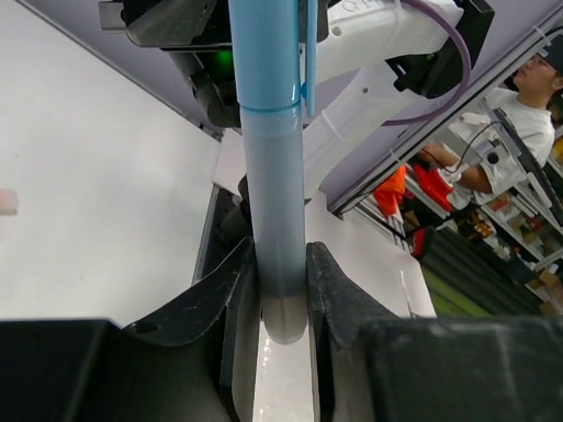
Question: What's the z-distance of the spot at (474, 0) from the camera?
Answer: I'd estimate 353 millimeters.

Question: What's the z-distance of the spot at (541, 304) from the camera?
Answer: I'd estimate 4917 millimeters.

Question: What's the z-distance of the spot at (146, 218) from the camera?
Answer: I'd estimate 559 millimeters.

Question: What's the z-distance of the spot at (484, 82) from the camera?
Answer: I'd estimate 748 millimeters.

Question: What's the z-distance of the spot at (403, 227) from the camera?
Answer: I'd estimate 1219 millimeters.

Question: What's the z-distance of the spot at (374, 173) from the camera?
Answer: I'd estimate 901 millimeters.

